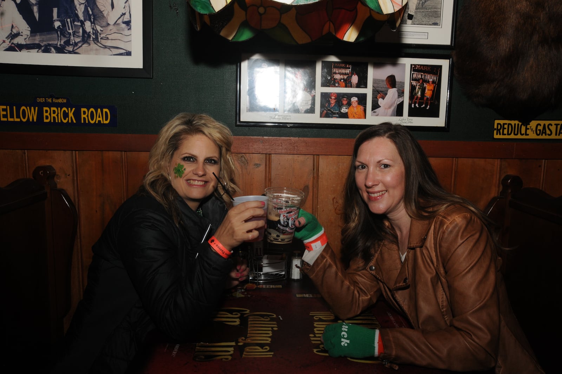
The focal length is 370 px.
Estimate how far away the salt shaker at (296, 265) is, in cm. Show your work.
Opposite edges: (296, 250), (296, 280)
Physical span ≈ 16.4 cm
Span in pixels = 280 - 250 = 30 px
Distance from the camera = focal length · physical span / span in pixels = 370 · 16.4 / 30 = 202.3 cm
